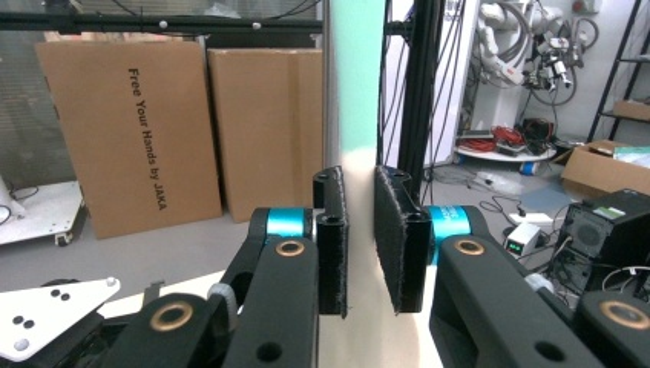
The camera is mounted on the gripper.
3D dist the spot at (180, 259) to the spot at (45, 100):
1.47 m.
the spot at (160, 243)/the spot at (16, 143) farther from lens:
The spot at (16, 143).
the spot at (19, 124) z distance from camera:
2.04 m.
